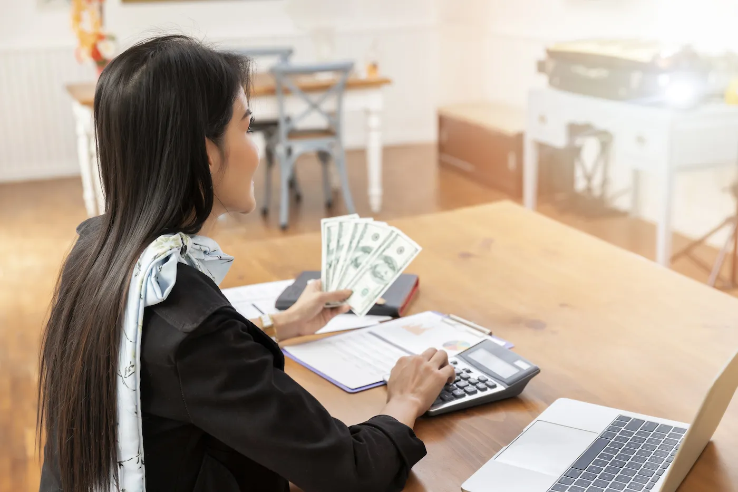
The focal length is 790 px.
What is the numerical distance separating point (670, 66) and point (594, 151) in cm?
79

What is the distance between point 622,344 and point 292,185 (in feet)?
12.9

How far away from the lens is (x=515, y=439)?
1009 millimetres

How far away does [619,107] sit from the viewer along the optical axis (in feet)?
11.5

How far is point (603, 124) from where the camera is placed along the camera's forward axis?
3621mm

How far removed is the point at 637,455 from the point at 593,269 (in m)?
0.72

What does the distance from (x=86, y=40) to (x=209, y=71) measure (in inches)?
145

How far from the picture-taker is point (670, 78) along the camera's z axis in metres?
3.35

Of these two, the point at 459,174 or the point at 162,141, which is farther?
the point at 459,174

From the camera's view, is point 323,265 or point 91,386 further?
point 323,265

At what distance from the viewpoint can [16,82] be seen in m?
5.54

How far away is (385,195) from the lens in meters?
5.02

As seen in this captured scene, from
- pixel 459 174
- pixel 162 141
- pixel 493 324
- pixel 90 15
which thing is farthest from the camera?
pixel 459 174

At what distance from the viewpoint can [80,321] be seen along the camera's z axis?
0.91 meters

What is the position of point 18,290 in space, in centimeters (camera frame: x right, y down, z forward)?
(-160, 20, 359)

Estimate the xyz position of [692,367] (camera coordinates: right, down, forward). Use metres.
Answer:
(0.49, 0.19, 1.20)

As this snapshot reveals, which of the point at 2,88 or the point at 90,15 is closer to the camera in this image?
the point at 90,15

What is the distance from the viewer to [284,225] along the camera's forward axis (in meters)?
4.36

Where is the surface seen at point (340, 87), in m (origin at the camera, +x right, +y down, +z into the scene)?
(-0.15, -0.86, 4.24)

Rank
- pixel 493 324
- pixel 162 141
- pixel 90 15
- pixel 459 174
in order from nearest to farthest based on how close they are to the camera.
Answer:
pixel 162 141 < pixel 493 324 < pixel 90 15 < pixel 459 174

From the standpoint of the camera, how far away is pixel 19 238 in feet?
14.4

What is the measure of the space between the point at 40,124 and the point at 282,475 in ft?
17.8

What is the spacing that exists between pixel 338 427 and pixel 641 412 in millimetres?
445
